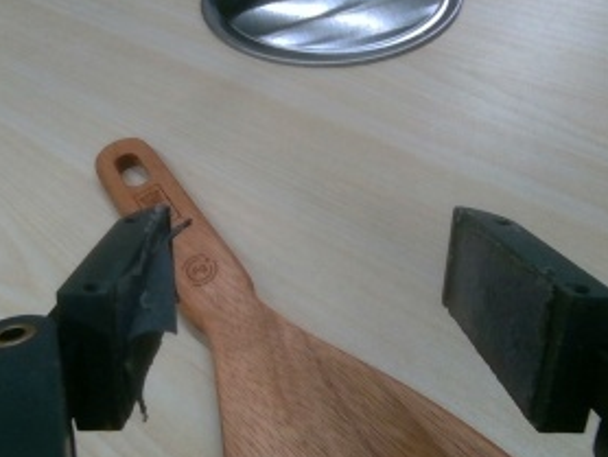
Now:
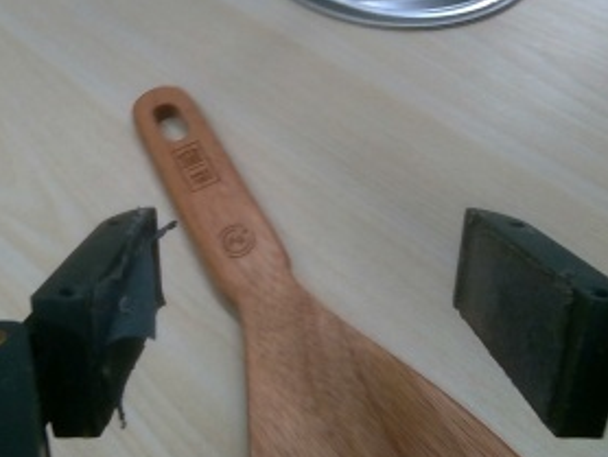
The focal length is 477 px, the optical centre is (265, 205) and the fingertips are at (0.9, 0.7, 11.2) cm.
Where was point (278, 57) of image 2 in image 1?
[230, 103]
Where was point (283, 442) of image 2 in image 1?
out of view
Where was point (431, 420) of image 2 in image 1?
[401, 417]
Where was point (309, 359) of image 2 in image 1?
[278, 373]
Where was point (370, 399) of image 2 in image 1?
[340, 404]
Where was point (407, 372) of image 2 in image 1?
[374, 374]
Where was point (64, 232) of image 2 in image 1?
[34, 283]
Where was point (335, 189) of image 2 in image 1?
[292, 213]
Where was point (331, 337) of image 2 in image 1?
[297, 350]
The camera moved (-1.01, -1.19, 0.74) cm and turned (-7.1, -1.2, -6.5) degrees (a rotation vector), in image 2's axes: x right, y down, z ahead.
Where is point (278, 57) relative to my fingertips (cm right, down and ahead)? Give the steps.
Same point in image 1: (230, 103)
Lens distortion: small
Corrected for the turn = (230, 103) rotated by (7.1, 1.2, 6.5) degrees = (255, 37)
Shift in x = 255 − 278 = -23 px
Pixels from centre = 255 − 265 = -10 px
Depth = (focal length × move right − pixels from centre × move ahead) ÷ shift = (477 × (-1.01) − (-10) × 0.74) ÷ (-23) = (-481.77 − (-7.4)) ÷ (-23) = -474.37 ÷ (-23) = 20.6 cm
Right of the camera = (x − centre x) × depth ÷ focal length = (278 − 265) × 20.6 ÷ 477 = 0.6 cm
Down from the camera = (y − centre y) × depth ÷ focal length = (57 − 205) × 20.6 ÷ 477 = -6.4 cm
Offset = (right, down, depth) − fingertips = (0.6, -6.4, 20.6) − (0.9, 0.7, 11.2) = (-0.3, -7.1, 9.4) cm
If I closed now, would that point be between the fingertips? no
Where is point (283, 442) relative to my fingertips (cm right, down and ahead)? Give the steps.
Same point in image 1: out of view, so can't triangulate
Depth ≈ 12.1 cm
Right of the camera = (x − centre x) × depth ÷ focal length = (283 − 265) × 12.1 ÷ 477 = 0.5 cm
Down from the camera = (y − centre y) × depth ÷ focal length = (442 − 205) × 12.1 ÷ 477 = 6.0 cm
Offset = (right, down, depth) − fingertips = (0.5, 6.0, 12.1) − (0.9, 0.7, 11.2) = (-0.4, 5.3, 0.9) cm
If I closed now, would that point be between the fingertips? no
